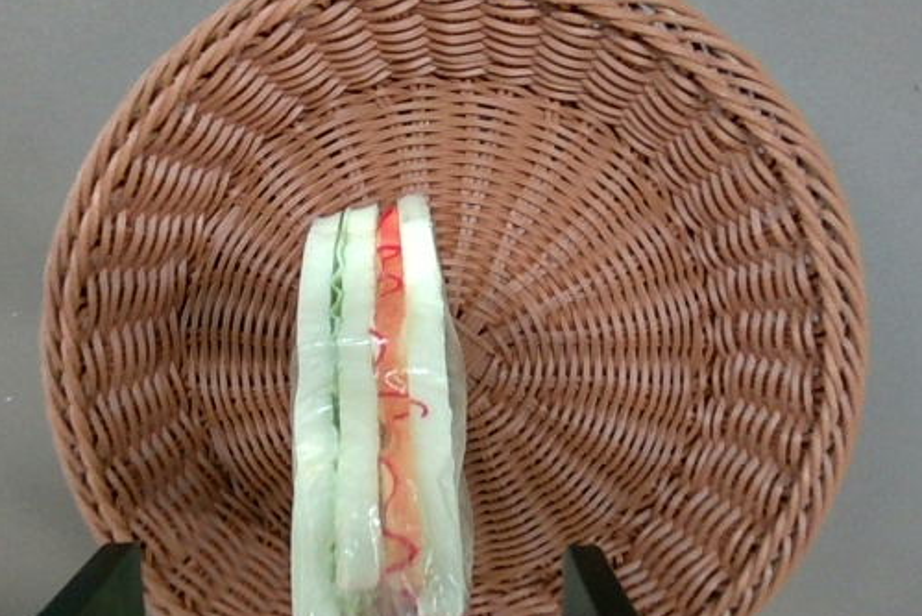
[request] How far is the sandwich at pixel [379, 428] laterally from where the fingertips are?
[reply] Right: 0.003 metres
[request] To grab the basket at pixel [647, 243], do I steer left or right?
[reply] Right
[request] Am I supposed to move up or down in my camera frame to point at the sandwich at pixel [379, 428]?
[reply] Up
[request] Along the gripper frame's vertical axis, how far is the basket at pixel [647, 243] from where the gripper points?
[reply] Up: 0.064 metres
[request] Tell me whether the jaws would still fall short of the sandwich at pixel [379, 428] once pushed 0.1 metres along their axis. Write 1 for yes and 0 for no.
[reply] 0
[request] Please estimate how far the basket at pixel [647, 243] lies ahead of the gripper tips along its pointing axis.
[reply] 0.129 metres
